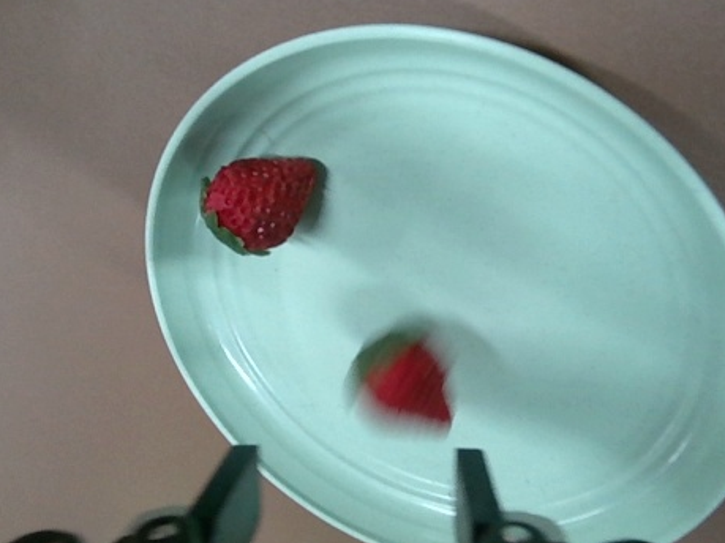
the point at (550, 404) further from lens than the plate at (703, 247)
Yes
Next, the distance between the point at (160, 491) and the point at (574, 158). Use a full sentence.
The 3D distance between the point at (160, 491) and the point at (574, 158) comes to 0.300 meters.
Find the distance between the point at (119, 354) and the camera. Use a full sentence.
The point at (119, 354) has a depth from the camera of 0.303 meters.
